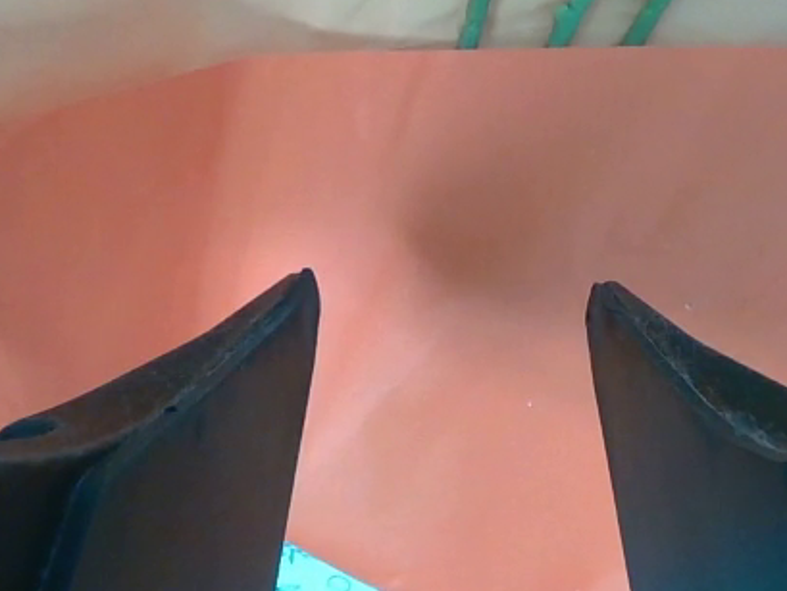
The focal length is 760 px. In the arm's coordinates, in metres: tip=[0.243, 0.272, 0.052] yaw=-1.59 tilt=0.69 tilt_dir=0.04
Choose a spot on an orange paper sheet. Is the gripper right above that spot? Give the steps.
Orange paper sheet: pixel (458, 191)
Where the gripper would land: (461, 248)
Error right in the picture ≈ 0.000 m
Error up in the picture ≈ 0.015 m
Picture right, in the arm's axes = (cos(yaw), sin(yaw)) = (cos(-1.59), sin(-1.59)) = (-0.019, -1.000)
Picture up, in the arm's axes = (-sin(yaw), cos(yaw)) = (1.000, -0.019)
Move = error right * picture right + error up * picture up = 0.000 * (-0.019, -1.000) + 0.015 * (1.000, -0.019) = (0.015, 0.000) m
New position = tip + move = (0.243, 0.272) + (0.015, 0.000) = (0.258, 0.272) m
Length of the move = sqrt(0.015^2 + 0.000^2) = 0.015 m
Lined up (within 0.02 m)? 0.015 < 0.02, so yes
